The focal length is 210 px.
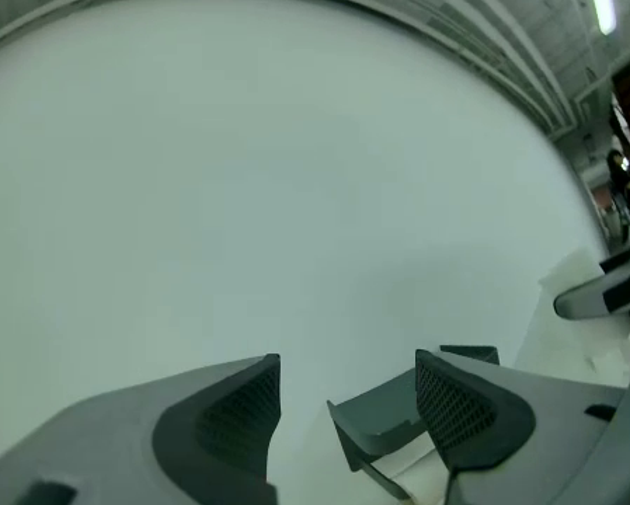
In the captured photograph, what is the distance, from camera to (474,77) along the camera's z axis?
3.139 ft

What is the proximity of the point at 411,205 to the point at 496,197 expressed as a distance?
335mm

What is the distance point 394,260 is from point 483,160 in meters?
0.51

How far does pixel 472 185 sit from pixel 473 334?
0.34 meters

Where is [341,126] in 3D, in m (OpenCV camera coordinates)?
(0.042, -0.218, 0.332)

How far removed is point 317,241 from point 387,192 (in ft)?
0.48

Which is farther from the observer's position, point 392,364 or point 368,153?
point 368,153

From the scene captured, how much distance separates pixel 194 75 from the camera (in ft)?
0.96

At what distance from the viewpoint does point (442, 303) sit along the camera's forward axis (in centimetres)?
26.8

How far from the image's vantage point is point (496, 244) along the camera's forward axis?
35.3 cm

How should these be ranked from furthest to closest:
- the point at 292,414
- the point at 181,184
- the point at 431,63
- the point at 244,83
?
the point at 431,63, the point at 244,83, the point at 181,184, the point at 292,414

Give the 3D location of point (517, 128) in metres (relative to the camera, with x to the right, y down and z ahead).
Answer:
(1.238, -0.789, 0.852)

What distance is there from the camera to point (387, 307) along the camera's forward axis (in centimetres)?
24.3

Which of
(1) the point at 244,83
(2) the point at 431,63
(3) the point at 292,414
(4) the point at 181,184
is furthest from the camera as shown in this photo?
(2) the point at 431,63

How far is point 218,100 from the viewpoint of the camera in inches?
11.14

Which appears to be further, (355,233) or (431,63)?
(431,63)

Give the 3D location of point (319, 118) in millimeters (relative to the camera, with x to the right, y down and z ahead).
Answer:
(3, -227, 324)

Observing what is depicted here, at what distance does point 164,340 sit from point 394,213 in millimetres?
318

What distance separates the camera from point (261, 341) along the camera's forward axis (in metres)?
0.20

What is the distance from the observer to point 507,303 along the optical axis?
307 millimetres

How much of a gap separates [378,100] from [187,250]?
48.0cm

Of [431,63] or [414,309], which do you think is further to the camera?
[431,63]

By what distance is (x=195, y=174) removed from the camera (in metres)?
0.23
